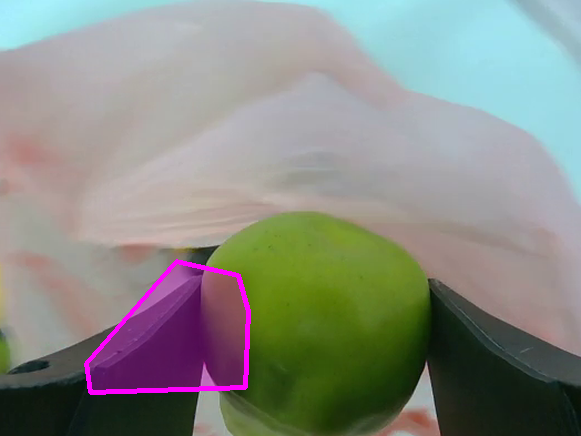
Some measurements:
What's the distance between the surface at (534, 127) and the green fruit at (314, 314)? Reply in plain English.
In the real scene, the surface at (534, 127) and the green fruit at (314, 314) are separated by 36.9 centimeters, point to point.
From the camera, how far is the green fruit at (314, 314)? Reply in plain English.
In camera coordinates, the green fruit at (314, 314) has a depth of 10.9 centimeters.
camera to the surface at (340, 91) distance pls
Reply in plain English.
The estimated depth of the surface at (340, 91) from the camera is 38.3 centimeters.
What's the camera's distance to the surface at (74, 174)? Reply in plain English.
The camera depth at the surface at (74, 174) is 36.3 centimeters.
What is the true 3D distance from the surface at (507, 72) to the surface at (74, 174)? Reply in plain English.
The straight-line distance between the surface at (507, 72) and the surface at (74, 174) is 39.0 centimeters.
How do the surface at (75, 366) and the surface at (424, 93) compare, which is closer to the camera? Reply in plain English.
Checking the surface at (75, 366) against the surface at (424, 93), the one with less depth is the surface at (75, 366).
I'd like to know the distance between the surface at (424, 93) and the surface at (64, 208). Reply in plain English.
The straight-line distance between the surface at (424, 93) and the surface at (64, 208) is 31.9 centimeters.
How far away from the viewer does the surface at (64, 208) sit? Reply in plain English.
From where the picture was taken, the surface at (64, 208) is about 35.5 centimeters away.
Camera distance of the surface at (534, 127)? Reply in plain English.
From the look of it, the surface at (534, 127) is 38.7 centimeters from the camera.
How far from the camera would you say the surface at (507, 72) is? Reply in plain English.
The camera sees the surface at (507, 72) at a depth of 39.9 centimeters.
